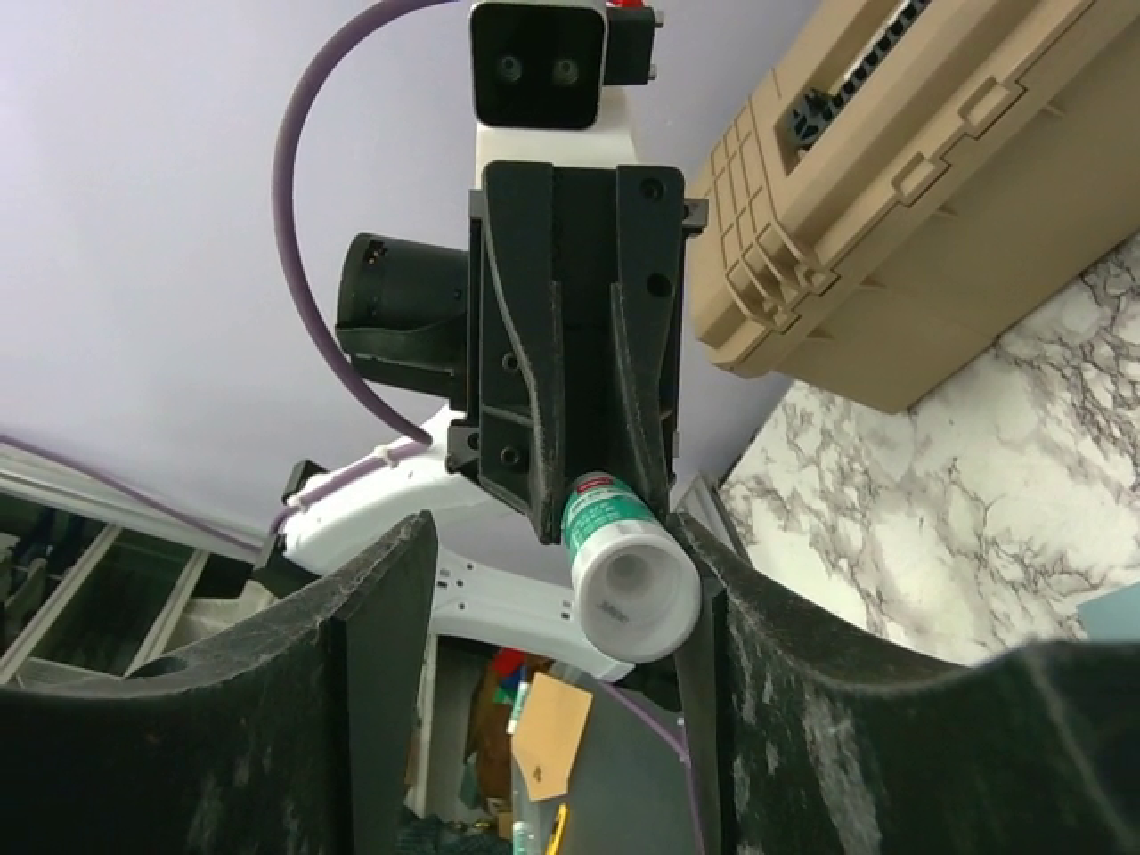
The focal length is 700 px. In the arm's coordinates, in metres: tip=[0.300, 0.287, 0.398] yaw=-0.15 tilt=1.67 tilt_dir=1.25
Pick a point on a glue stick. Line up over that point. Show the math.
Glue stick: pixel (635, 578)
Where the gripper would land: (563, 529)
Offset right in the picture: about 0.024 m
Offset up in the picture: about -0.030 m
Picture right, in the arm's axes = (cos(yaw), sin(yaw)) = (cos(-0.15), sin(-0.15)) = (0.989, -0.149)
Picture up, in the arm's axes = (-sin(yaw), cos(yaw)) = (0.149, 0.989)
Move = offset right * picture right + offset up * picture up = 0.024 * (0.989, -0.149) + (-0.030) * (0.149, 0.989) = (0.019, -0.033) m
Target = tip + move = (0.300, 0.287) + (0.019, -0.033) = (0.319, 0.254) m
Length of the move = sqrt(0.019^2 + (-0.033)^2) = 0.038 m
Lined up before the move (within 0.02 m)? 0.038 >= 0.02, so no
